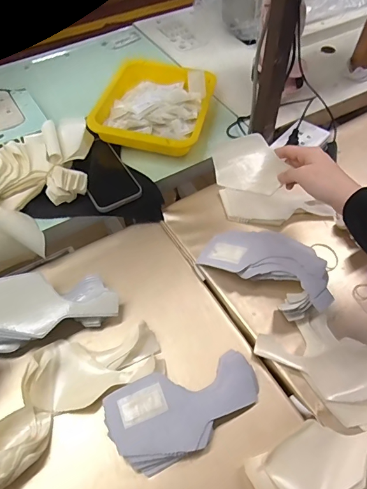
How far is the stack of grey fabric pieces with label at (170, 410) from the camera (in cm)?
47.7
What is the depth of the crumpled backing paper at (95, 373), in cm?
50.1
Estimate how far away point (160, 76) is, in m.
0.715
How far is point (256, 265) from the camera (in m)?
0.559
